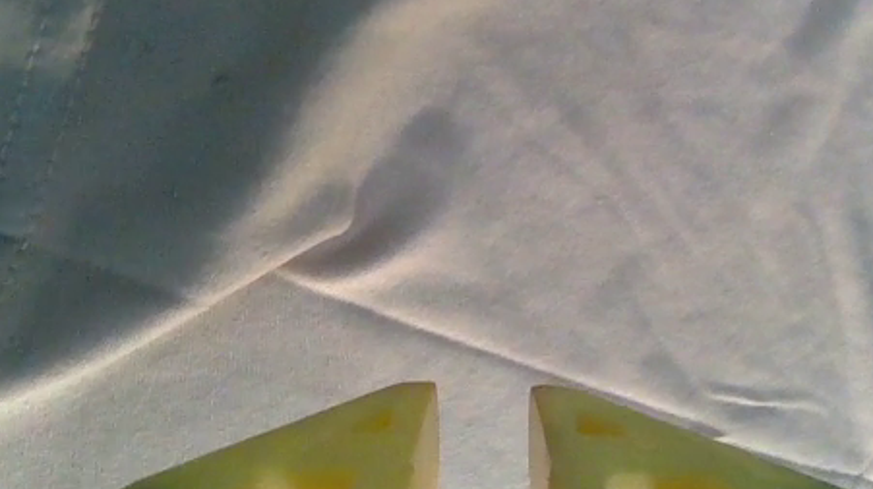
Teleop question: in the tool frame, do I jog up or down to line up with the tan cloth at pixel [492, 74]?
up
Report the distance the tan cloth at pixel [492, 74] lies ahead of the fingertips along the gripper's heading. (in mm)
62 mm
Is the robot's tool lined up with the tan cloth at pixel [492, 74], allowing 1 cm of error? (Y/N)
N
